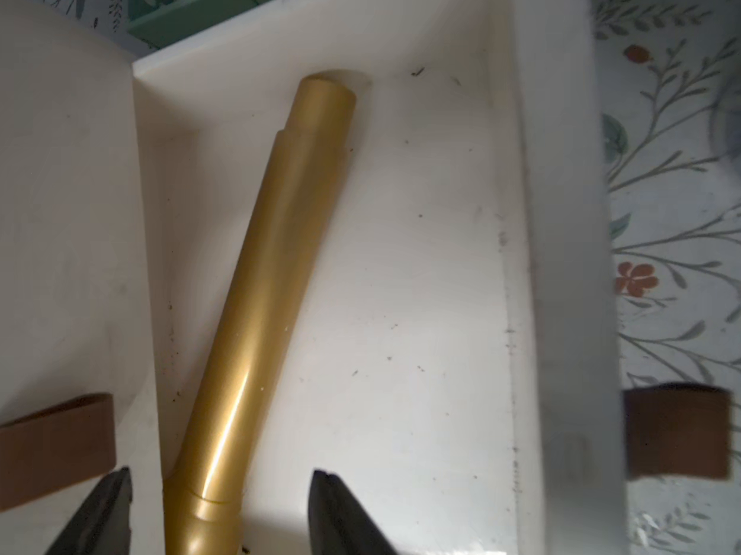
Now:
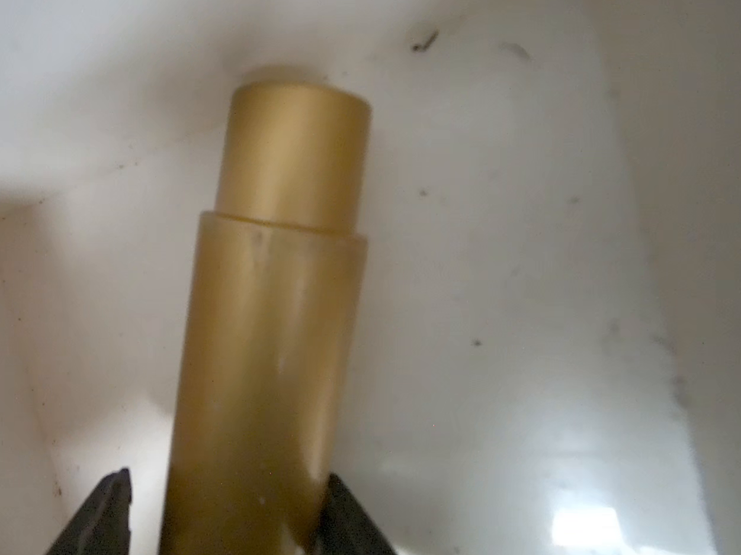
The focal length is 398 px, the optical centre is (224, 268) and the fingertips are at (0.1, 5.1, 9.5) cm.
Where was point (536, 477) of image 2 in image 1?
[426, 285]
